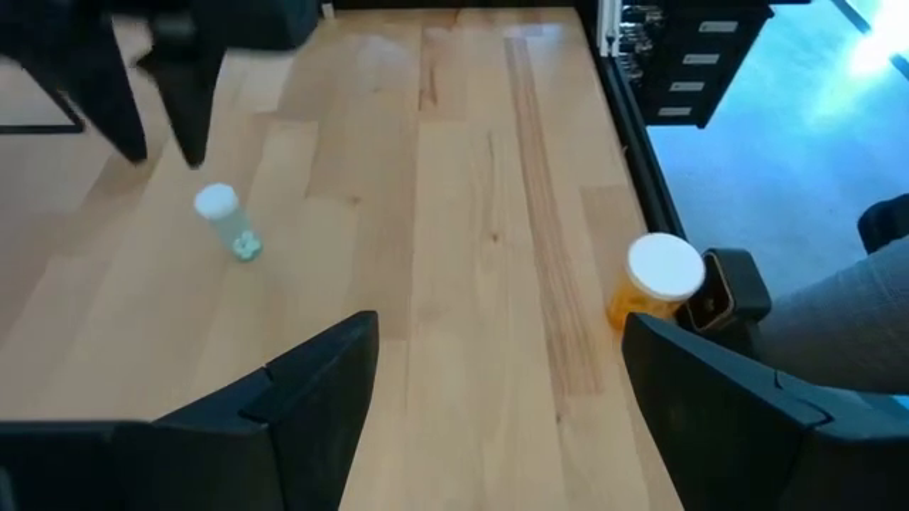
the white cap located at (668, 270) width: 4 centimeters
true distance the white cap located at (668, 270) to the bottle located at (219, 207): 29 centimeters
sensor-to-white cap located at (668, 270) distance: 27 centimeters
